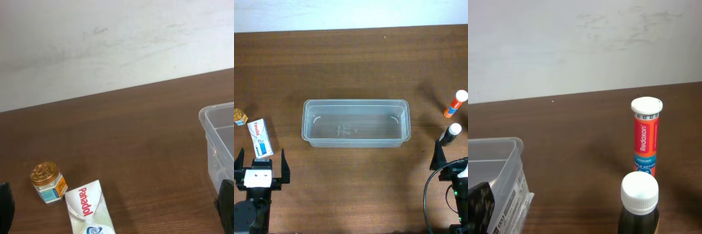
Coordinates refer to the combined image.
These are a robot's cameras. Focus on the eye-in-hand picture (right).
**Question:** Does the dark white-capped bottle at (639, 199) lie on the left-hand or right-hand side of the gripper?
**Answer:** right

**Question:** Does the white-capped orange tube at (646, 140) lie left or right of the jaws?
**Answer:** right

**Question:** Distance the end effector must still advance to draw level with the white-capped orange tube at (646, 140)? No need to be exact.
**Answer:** approx. 14 cm

